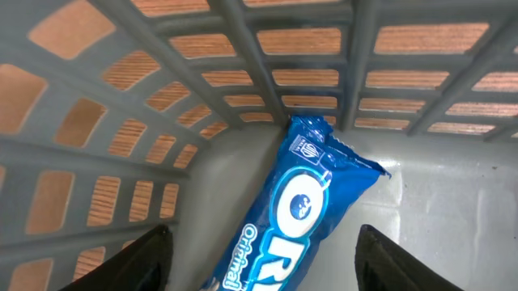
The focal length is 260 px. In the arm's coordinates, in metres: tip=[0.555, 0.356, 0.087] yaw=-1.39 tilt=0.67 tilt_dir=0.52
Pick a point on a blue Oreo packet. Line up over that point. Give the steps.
Blue Oreo packet: at (320, 176)
Going straight down, the gripper lands at: (269, 231)
Offset right in the image ≈ 0.022 m
Offset up in the image ≈ 0.024 m
Image right, in the arm's axes = (cos(yaw), sin(yaw)) = (cos(-1.39), sin(-1.39)) = (0.180, -0.984)
Image up, in the arm's axes = (-sin(yaw), cos(yaw)) = (0.984, 0.180)
Move = offset right × image right + offset up × image up = 0.022 × (0.180, -0.984) + 0.024 × (0.984, 0.180) = (0.028, -0.017) m
New position = tip + move = (0.555, 0.356) + (0.028, -0.017) = (0.583, 0.339) m
Length of the move = √(0.028² + (-0.017)²) = 0.033 m
Lined up to begin with (within 0.02 m)? 0.033 ≥ 0.02, so no
